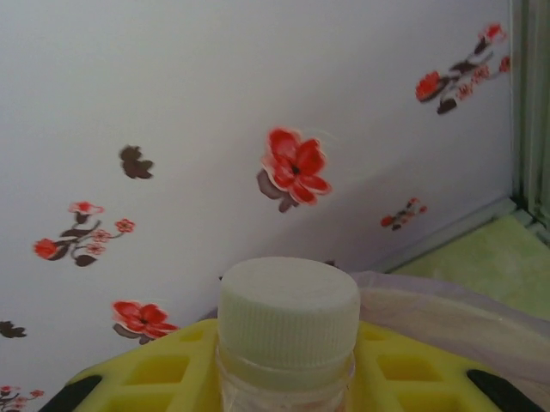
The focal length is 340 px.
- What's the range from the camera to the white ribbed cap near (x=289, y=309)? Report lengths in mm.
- Approx. 63 mm.
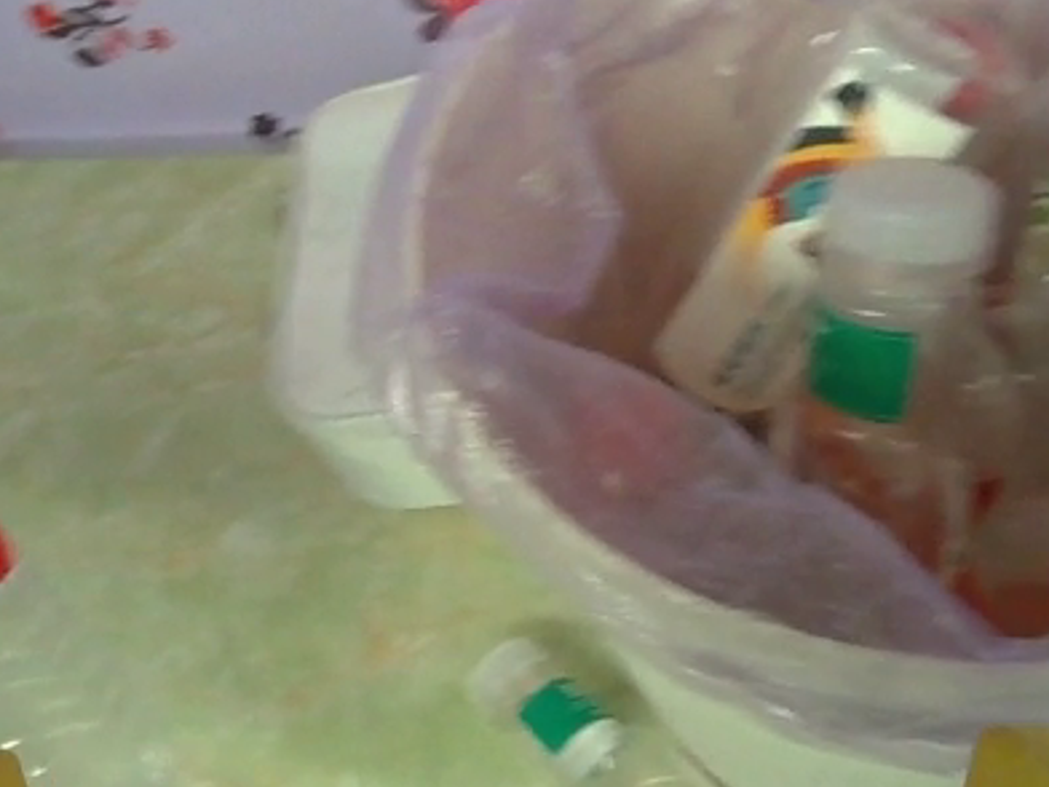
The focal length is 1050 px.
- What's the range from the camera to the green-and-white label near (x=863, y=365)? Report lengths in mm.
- Approx. 265 mm.
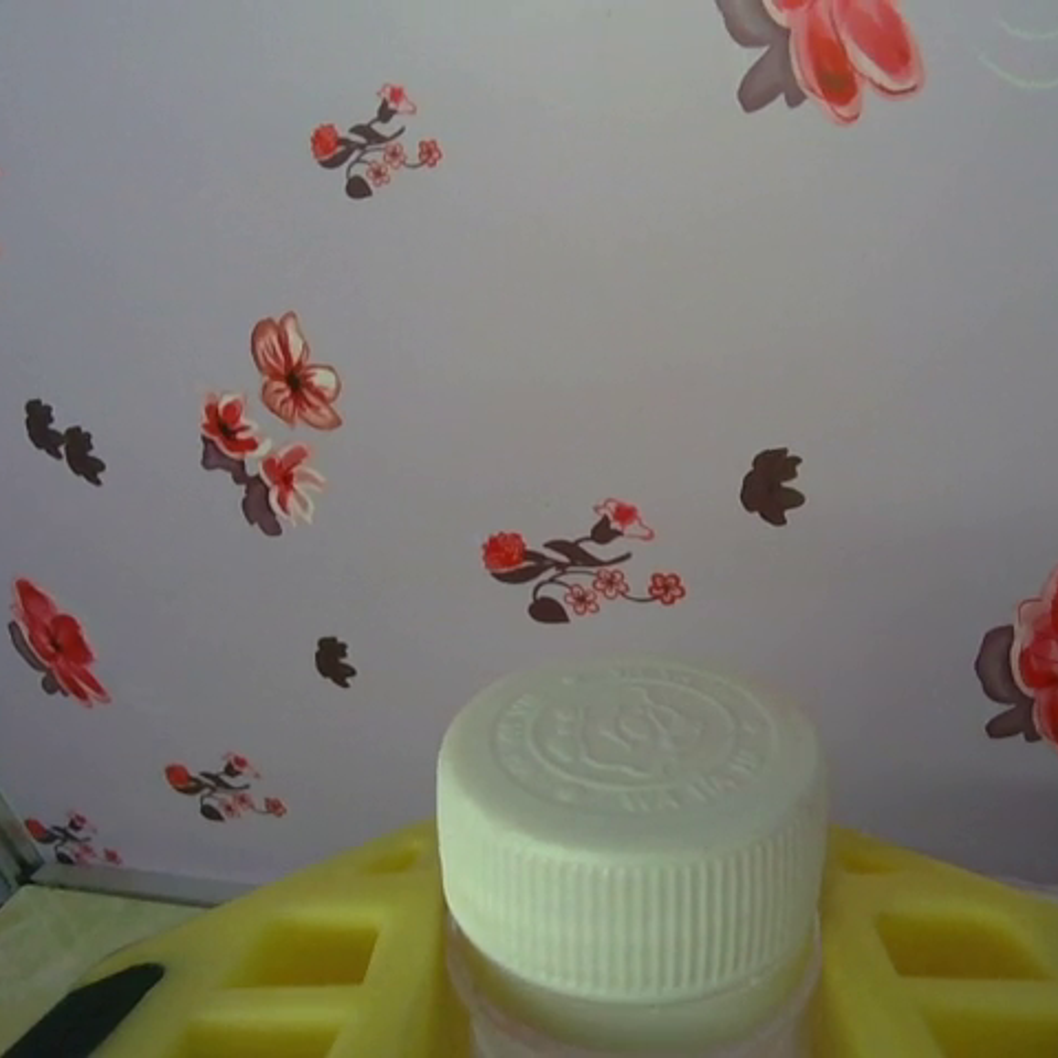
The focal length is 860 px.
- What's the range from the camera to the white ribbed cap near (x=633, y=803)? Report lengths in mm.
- Approx. 63 mm.
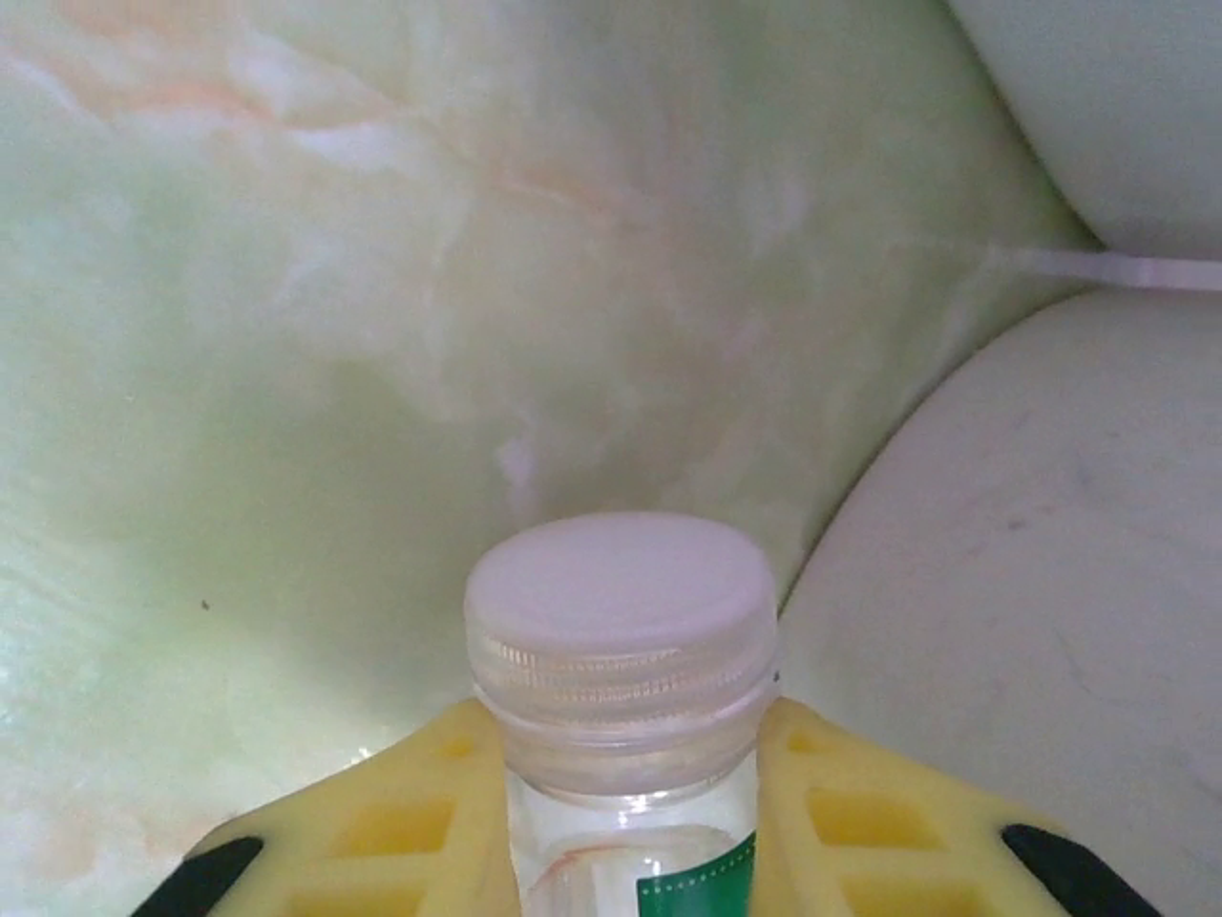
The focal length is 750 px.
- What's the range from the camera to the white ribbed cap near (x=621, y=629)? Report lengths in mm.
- Approx. 82 mm.
